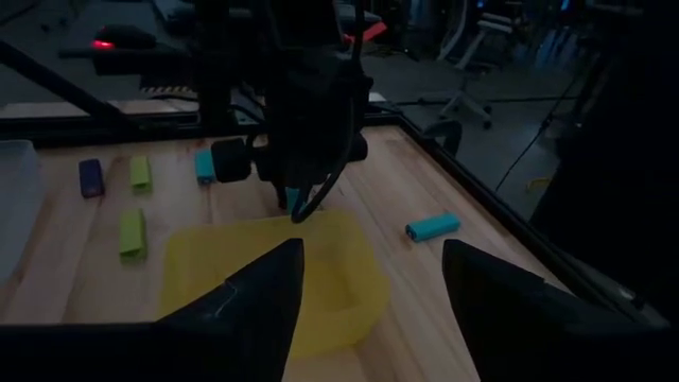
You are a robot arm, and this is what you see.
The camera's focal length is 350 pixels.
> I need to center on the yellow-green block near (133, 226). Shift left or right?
left
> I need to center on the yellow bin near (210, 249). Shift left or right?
left
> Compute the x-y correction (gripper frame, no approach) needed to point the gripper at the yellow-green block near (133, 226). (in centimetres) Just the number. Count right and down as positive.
(-25.4, 12.0)
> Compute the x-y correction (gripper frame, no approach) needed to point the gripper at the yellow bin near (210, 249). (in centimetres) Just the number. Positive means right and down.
(-14.3, 11.9)
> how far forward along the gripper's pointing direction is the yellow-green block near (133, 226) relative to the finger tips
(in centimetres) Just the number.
26.2
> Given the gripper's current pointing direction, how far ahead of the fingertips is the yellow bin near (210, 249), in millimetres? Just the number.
206
